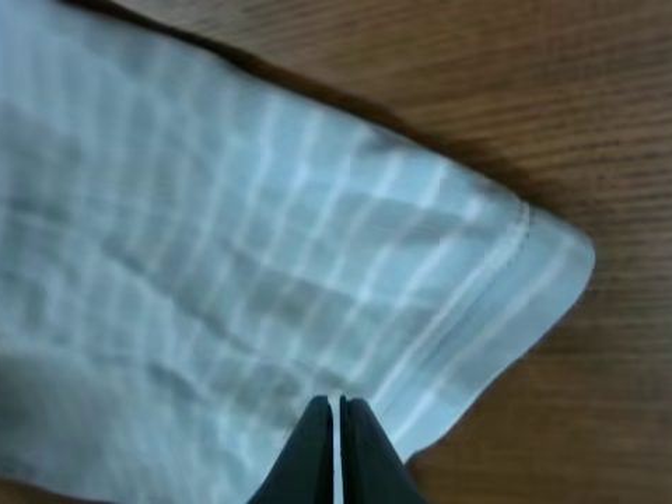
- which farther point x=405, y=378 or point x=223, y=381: point x=223, y=381
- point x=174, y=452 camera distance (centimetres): 19.0
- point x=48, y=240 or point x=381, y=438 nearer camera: point x=381, y=438
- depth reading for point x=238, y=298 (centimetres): 14.6
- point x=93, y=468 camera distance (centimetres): 21.2
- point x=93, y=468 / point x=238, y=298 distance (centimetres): 13.6
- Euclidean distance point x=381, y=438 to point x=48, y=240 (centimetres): 13.7
